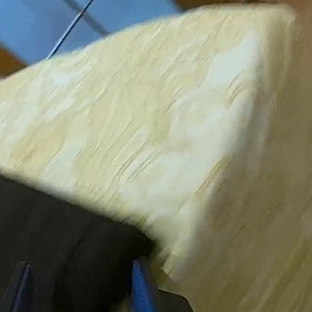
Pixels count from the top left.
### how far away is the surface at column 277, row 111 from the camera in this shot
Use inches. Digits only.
6.2

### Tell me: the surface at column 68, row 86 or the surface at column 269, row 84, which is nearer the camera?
surface at column 269, row 84

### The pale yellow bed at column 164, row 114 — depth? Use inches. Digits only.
6.7

